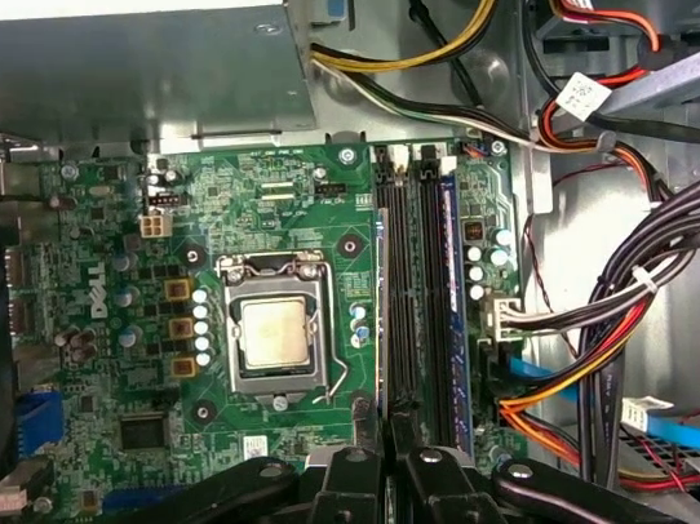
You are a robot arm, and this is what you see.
the CPU socket estimated length (cm) = 7
the CPU socket width (real) (cm) = 5
